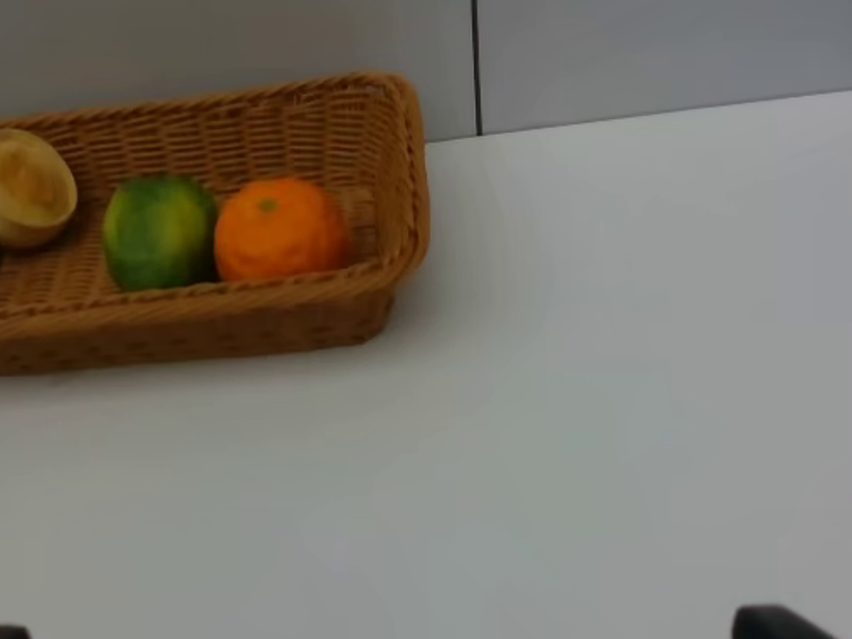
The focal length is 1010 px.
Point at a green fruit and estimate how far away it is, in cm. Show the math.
Pixel: (158, 226)
Endpoints: (103, 233), (214, 233)
Apparent size = 214 − 103 = 111 px
Real size ≈ 6.0 cm
Distance from the camera = focal length × real size / apparent size = 1010 × 6.0 / 111 = 54.6 cm
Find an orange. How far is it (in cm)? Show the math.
Pixel: (283, 227)
Endpoints: (215, 234), (345, 221)
Apparent size = √((345 − 215)² + (234 − 221)²) = 131 px
Real size ≈ 7.0 cm
Distance from the camera = focal length × real size / apparent size = 1010 × 7.0 / 131 = 54.0 cm
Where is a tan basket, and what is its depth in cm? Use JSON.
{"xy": [5, 311], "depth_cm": 51.4}
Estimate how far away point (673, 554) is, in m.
0.440
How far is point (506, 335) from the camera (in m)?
0.545
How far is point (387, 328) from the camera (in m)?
0.562
